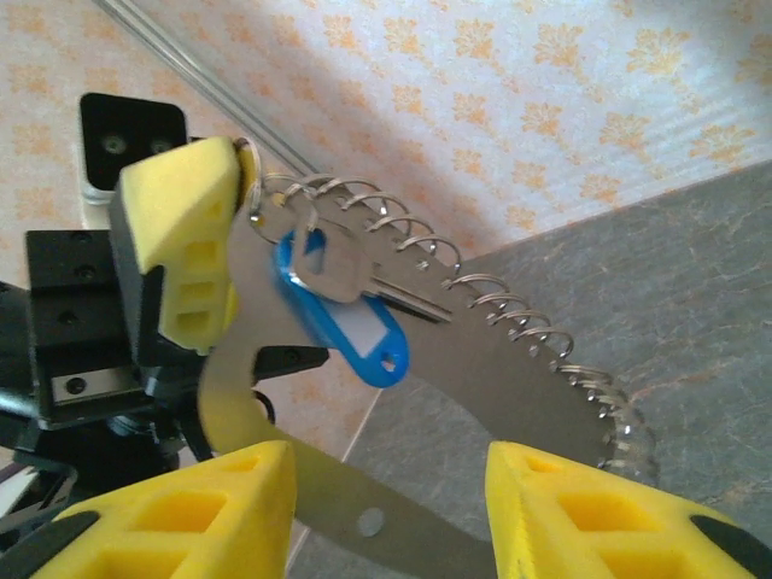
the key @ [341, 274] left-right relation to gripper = left
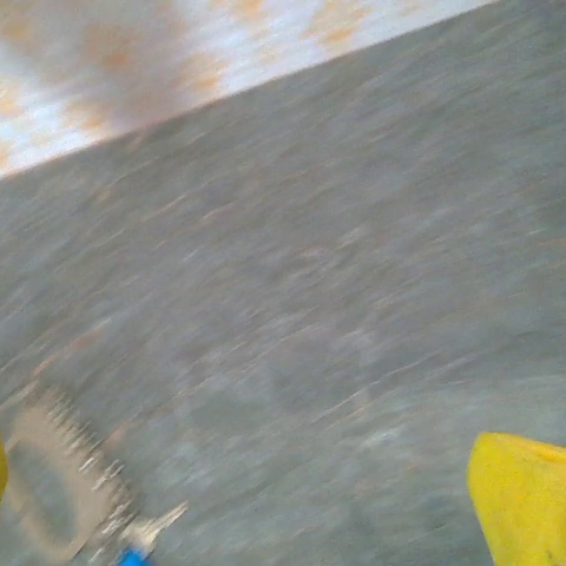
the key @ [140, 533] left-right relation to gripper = left
